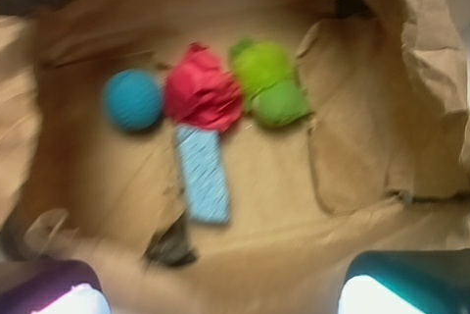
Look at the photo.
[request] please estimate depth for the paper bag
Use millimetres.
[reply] Maybe 244 mm.
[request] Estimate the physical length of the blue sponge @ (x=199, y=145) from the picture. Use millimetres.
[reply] Roughly 68 mm at its longest.
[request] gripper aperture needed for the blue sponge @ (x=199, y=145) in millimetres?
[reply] 28 mm, roughly.
